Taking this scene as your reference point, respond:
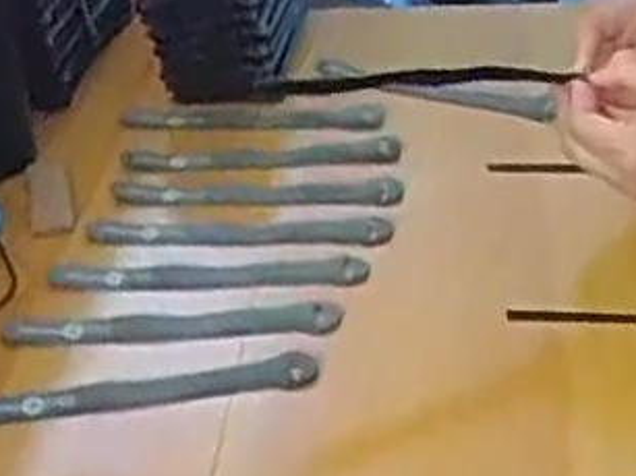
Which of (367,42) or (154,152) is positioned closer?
(154,152)

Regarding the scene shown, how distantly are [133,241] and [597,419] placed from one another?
30.7 cm

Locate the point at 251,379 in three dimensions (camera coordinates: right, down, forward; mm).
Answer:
(-37, 79, 687)

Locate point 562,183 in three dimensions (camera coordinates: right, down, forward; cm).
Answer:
(16.4, -3.8, 84.9)

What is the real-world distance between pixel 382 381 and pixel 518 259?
4.75 inches

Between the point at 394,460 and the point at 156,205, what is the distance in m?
0.232

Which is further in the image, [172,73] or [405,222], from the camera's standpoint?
[172,73]

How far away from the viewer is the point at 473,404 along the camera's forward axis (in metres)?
0.796

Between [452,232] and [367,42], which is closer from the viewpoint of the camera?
[452,232]

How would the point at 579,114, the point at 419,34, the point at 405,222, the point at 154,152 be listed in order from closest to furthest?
1. the point at 579,114
2. the point at 405,222
3. the point at 154,152
4. the point at 419,34

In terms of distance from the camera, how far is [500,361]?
78.4 centimetres

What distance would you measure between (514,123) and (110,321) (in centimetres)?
33.8

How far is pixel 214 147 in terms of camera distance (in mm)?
895

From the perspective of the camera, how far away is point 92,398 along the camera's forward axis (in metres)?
0.673

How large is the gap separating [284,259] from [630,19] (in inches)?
9.96

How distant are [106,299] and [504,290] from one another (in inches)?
10.05

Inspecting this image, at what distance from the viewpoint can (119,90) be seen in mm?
922

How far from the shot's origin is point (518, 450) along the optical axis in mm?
804

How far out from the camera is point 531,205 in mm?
849

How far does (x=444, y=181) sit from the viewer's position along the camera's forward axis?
2.780 ft

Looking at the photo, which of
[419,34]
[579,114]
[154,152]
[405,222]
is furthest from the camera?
[419,34]

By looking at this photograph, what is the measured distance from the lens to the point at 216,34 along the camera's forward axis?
3.029ft

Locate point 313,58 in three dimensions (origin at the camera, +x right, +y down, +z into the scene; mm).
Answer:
(-3, -151, 1028)
